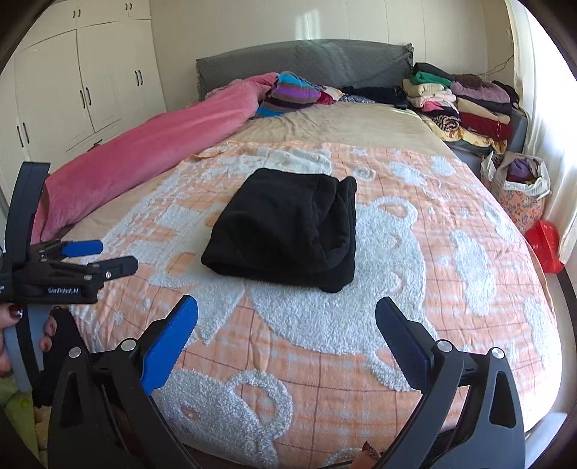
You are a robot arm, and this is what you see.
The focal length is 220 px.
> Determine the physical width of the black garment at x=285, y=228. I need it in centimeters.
Probably around 20.0 cm.
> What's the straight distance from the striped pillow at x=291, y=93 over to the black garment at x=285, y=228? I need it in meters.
Around 1.139 m.
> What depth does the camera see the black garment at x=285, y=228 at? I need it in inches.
10.9 in from the camera.
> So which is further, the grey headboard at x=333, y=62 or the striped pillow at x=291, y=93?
Farther: the grey headboard
